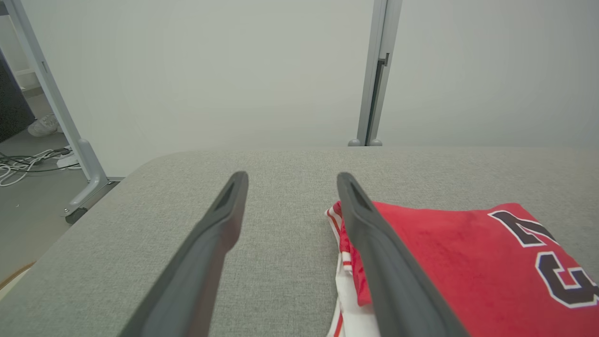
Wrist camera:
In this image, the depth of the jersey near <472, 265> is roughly 18.7 cm.
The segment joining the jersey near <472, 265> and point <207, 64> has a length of 73.6 cm.
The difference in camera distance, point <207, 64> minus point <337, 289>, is 45.9 cm.
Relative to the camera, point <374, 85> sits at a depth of 68.7 cm.
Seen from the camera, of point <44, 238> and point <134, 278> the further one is point <44, 238>.
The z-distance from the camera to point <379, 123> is 74.2 cm.
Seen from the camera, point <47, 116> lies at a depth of 131.6 cm.
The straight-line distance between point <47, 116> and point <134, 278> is 178.6 cm.
